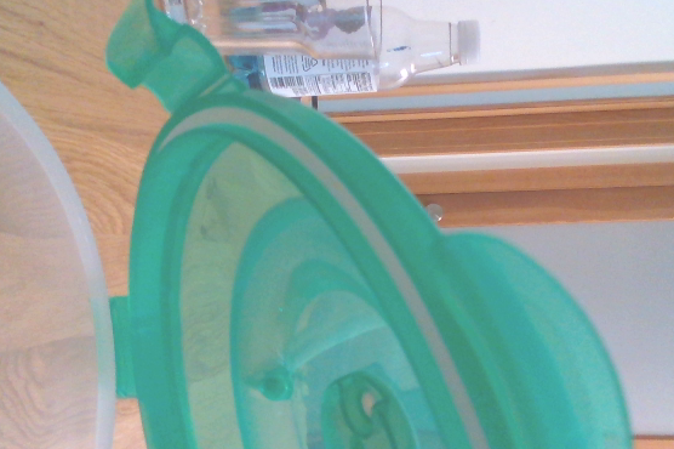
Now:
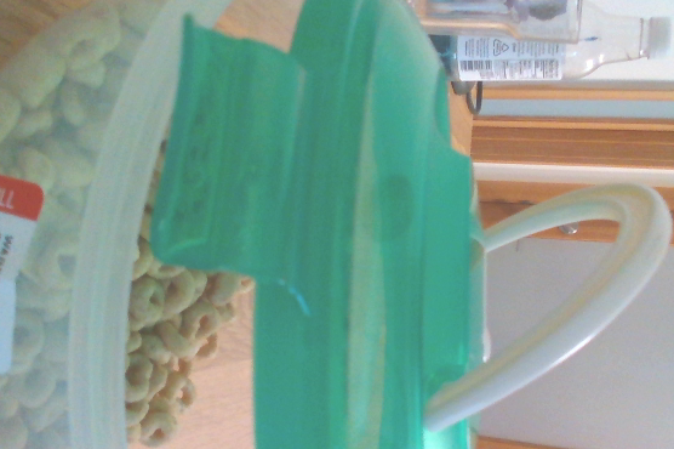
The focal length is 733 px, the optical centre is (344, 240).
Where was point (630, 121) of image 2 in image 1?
[482, 108]
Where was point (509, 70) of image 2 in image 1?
[322, 85]
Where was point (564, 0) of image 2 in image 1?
[363, 11]
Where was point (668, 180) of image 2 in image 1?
[523, 161]
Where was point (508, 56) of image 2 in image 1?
[319, 71]
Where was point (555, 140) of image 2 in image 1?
[414, 131]
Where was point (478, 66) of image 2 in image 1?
[289, 82]
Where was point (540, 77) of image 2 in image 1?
[354, 90]
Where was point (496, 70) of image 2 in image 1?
[309, 86]
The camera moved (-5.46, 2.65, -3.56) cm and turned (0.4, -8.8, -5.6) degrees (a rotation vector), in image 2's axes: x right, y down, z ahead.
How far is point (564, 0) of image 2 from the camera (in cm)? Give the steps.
In image 1: (363, 11)
Lens distortion: small
Without the rotation = (363, 11) rotated by (-0.4, 8.8, 5.6) degrees = (499, 21)
Parallax in x = 499 − 564 = -65 px
Pixels from centre = 499 − 344 = 155 px
Depth = (focal length × move right − pixels from centre × move ahead) ÷ parallax = (733 × (-5.46) − 155 × (-3.56)) ÷ (-65) = (-4002.18 − (-551.8)) ÷ (-65) = -3450.38 ÷ (-65) = 53.1 cm
